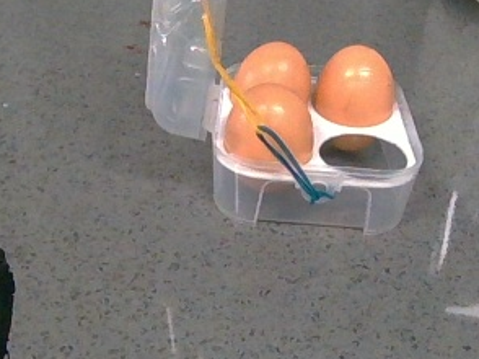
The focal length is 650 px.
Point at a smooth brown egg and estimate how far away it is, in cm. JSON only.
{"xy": [279, 106], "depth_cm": 29.7}
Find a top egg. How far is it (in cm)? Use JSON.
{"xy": [276, 62], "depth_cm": 33.0}
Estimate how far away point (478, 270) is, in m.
0.294
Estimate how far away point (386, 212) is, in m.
0.308
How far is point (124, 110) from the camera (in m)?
0.397
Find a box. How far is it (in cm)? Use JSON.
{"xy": [367, 183], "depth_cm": 29.4}
